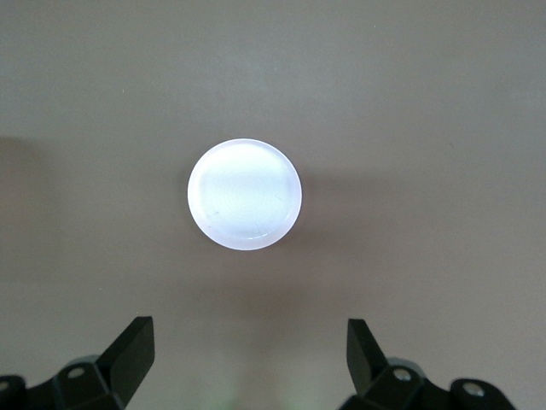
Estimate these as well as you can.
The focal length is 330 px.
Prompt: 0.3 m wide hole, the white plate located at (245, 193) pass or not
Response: Yes

